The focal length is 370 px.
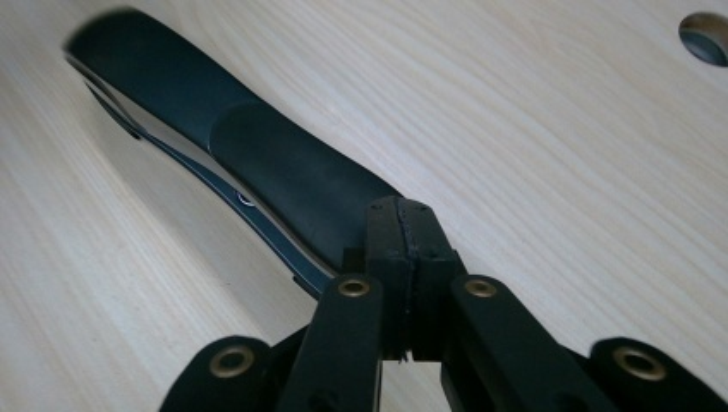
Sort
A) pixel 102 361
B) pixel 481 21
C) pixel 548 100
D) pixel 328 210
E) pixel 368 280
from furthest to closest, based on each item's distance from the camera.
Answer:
pixel 481 21 > pixel 548 100 > pixel 102 361 > pixel 328 210 > pixel 368 280

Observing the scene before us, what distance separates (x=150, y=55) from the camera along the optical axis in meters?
0.154

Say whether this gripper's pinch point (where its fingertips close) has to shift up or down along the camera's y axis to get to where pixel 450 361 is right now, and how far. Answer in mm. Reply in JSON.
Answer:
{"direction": "down", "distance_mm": 25}

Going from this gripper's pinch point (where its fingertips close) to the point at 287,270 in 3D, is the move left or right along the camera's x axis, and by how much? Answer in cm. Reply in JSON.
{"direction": "left", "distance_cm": 5.0}

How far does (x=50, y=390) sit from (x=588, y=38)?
381 millimetres

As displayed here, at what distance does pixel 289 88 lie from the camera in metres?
0.241

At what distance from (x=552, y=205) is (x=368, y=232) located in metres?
0.170

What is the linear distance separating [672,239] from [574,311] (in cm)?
7.6

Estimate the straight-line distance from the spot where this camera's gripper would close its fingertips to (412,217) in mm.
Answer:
16

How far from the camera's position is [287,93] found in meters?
0.239

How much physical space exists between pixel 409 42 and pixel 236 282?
19.1 centimetres

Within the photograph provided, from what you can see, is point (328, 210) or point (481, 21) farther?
point (481, 21)

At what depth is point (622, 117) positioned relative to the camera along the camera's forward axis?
239mm

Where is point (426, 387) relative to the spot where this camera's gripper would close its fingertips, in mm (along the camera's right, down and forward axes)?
(22, 83, 72)

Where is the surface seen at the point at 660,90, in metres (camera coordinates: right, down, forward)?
(0.198, -0.077, 0.247)

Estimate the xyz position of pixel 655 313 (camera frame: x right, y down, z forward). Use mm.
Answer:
(156, 58, 198)

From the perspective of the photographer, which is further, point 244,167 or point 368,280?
point 244,167

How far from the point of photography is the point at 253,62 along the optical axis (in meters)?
0.247

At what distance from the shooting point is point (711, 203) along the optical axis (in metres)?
0.220

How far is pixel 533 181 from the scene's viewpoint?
0.730 feet

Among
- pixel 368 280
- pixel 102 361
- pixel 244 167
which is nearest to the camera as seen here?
pixel 368 280

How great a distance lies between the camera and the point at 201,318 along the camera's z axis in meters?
0.193

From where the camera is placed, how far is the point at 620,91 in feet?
0.805

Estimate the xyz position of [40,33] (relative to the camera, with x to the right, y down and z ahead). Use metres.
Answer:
(-0.219, -0.117, 0.251)

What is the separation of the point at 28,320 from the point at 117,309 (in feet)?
0.145

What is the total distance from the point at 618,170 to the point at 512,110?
2.88 inches

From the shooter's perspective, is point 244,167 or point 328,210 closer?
point 328,210
